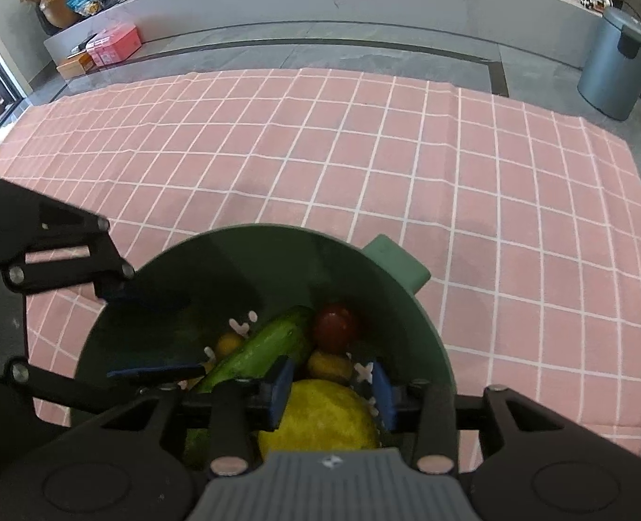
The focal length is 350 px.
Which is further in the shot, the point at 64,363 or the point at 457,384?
the point at 64,363

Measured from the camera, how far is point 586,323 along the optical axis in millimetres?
200

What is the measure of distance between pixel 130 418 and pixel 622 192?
16.09 inches

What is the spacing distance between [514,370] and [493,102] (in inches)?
11.15

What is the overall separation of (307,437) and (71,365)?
0.227m

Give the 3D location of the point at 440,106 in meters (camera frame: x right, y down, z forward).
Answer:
(0.121, -0.161, 0.323)

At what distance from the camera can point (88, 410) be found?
108mm

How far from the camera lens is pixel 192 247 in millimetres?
179

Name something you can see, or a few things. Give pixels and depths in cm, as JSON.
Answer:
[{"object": "green bowl", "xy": [264, 247], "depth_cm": 18.4}, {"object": "yellow lemon", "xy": [319, 418], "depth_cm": 14.5}]

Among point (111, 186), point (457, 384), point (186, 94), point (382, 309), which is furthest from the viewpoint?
point (186, 94)

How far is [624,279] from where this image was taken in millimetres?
211

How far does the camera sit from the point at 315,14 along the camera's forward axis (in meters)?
1.289

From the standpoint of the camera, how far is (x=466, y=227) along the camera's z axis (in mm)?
251

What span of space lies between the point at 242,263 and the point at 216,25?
1782 millimetres

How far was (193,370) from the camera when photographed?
182 mm

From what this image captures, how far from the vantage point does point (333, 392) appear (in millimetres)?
159

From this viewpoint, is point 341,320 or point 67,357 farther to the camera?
point 67,357

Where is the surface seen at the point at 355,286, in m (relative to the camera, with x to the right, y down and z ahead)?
(0.017, 0.013, 0.175)
